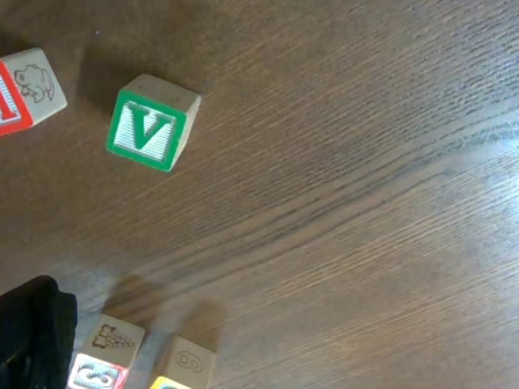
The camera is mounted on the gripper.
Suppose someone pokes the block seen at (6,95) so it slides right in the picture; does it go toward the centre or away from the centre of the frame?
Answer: Toward the centre.
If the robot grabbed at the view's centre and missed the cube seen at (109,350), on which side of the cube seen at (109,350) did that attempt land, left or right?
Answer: Right.
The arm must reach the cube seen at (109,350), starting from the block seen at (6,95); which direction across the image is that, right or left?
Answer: Right.
